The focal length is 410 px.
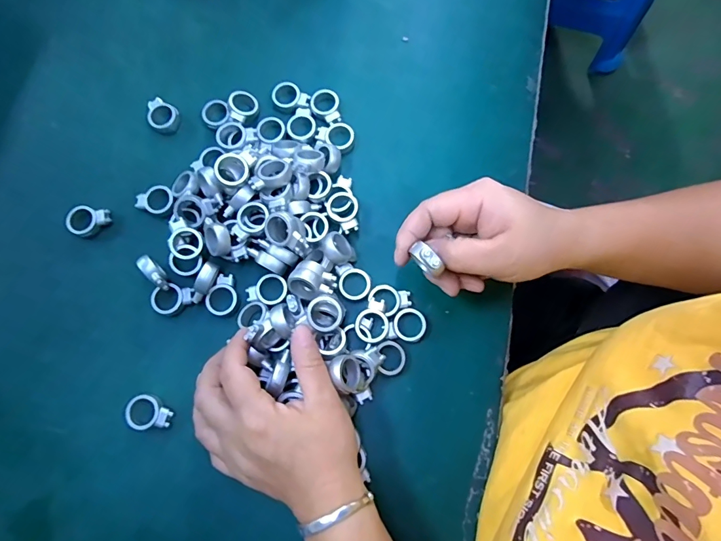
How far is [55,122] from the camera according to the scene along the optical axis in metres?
0.388

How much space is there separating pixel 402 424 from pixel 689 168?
4.170 ft

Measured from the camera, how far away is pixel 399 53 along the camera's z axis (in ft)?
1.280

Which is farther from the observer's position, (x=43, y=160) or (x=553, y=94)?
(x=553, y=94)

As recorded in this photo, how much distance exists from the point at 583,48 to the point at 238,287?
1215mm

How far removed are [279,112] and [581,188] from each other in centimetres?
102.9

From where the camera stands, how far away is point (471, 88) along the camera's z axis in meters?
0.384

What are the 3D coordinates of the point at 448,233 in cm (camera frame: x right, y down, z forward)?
(6.0, -2.5, 27.8)

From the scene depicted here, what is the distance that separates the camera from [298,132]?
367 mm

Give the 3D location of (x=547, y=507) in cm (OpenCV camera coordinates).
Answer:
(9.6, 12.2, 21.0)

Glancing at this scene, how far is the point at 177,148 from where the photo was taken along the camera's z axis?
0.368m

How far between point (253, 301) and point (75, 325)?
0.150m

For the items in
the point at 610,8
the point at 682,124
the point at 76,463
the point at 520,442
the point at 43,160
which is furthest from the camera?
the point at 682,124

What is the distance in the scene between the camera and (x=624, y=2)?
3.341 ft

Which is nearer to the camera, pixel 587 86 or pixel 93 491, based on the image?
pixel 93 491

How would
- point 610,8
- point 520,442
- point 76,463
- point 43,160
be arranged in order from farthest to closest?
point 610,8 > point 43,160 > point 76,463 > point 520,442

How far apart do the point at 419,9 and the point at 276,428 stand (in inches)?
15.72

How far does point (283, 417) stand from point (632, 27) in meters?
1.341

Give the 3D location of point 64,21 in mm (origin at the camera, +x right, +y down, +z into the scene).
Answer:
(-304, -255, 419)

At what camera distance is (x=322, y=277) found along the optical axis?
0.310 meters

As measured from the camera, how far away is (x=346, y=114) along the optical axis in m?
0.369

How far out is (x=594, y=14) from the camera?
1.037m

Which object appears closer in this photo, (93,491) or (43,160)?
(93,491)
